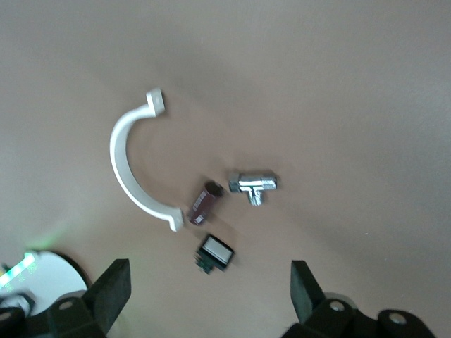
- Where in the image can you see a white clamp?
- (122, 165)
